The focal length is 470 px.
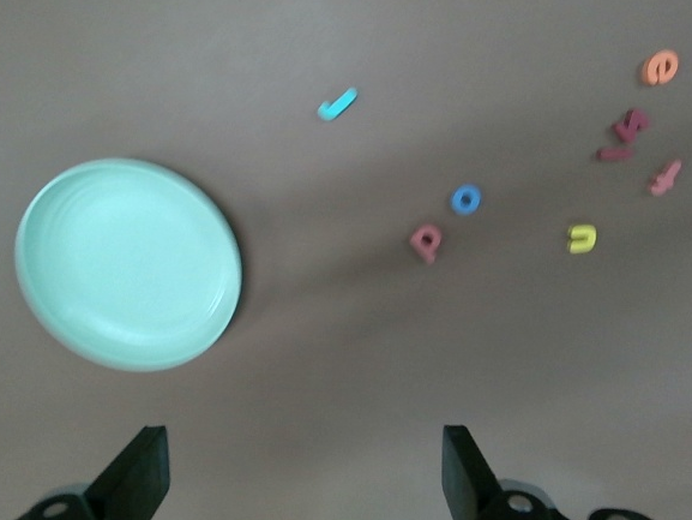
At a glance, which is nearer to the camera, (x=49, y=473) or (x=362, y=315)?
(x=362, y=315)

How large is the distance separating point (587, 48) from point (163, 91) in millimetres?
362

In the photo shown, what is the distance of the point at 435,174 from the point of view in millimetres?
423

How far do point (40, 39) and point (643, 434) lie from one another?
713 mm

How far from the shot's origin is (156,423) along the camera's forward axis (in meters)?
0.492

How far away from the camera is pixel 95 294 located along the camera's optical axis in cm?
43.7

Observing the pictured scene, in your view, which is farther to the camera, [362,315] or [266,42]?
[362,315]

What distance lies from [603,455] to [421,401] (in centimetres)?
22.8

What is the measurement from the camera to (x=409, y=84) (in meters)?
0.398

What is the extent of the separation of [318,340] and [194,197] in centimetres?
18.5

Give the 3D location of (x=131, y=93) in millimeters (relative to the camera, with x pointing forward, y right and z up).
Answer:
(389, -183, 142)

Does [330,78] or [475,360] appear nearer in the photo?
[330,78]

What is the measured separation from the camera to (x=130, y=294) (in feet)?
1.440

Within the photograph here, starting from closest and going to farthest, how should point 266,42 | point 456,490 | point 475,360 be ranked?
point 456,490, point 266,42, point 475,360

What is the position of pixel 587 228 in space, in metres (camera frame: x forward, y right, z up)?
(0.440, 0.226, 0.029)

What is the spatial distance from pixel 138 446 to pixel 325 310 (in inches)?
13.01

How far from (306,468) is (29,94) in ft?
1.499

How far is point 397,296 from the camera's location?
45.9 centimetres

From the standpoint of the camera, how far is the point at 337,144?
411 mm

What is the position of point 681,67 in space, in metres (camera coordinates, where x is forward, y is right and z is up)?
(0.405, 0.290, 0.166)

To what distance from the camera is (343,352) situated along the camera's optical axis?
476 millimetres

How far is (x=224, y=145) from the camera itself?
1.333ft

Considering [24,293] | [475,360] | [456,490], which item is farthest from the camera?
[475,360]
